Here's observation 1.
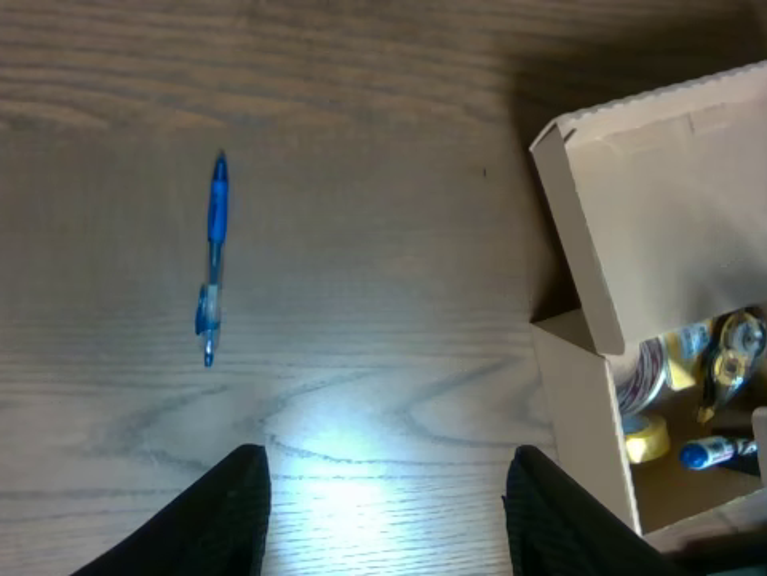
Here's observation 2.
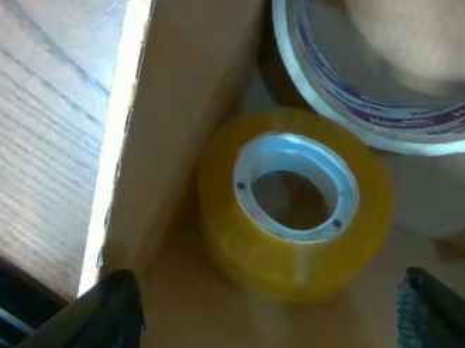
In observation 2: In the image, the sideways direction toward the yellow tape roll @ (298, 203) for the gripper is right.
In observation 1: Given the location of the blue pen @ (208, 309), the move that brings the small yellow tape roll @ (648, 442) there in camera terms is 32.2 centimeters left, 10.2 centimeters up and 3.3 centimeters back.
